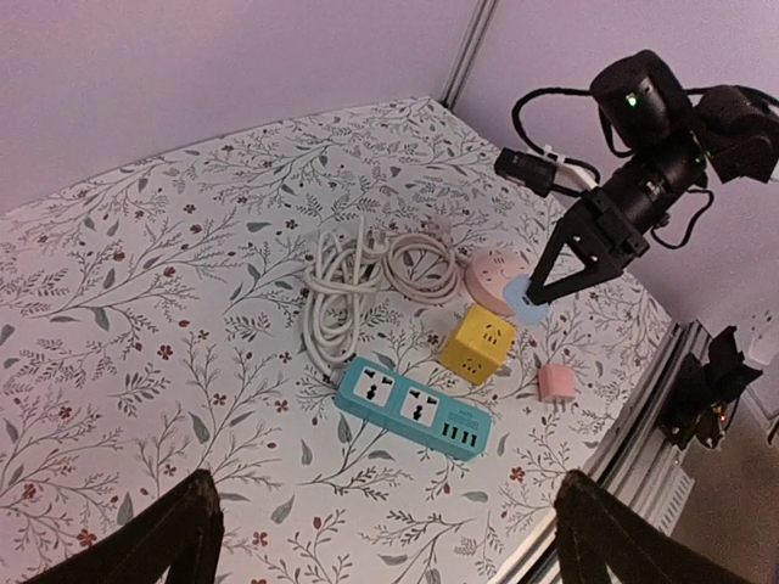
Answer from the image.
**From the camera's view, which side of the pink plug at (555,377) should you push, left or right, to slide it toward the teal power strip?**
right

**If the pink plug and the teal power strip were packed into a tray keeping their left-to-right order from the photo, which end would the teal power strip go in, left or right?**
left

